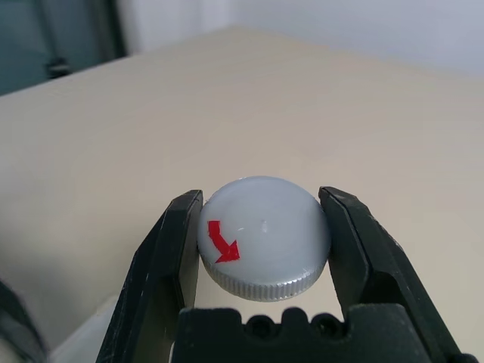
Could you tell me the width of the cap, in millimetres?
48 millimeters.
